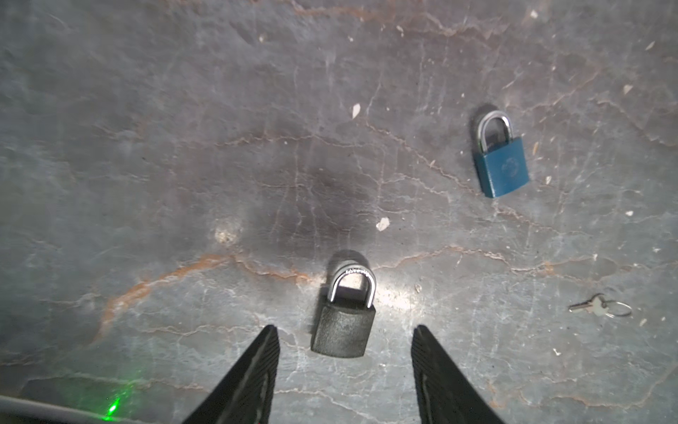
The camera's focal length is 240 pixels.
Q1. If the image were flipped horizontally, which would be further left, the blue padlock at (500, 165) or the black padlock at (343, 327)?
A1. the blue padlock

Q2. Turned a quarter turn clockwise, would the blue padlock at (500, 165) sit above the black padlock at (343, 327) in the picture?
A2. no

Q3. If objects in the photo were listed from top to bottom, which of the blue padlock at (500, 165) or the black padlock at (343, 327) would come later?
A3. the black padlock

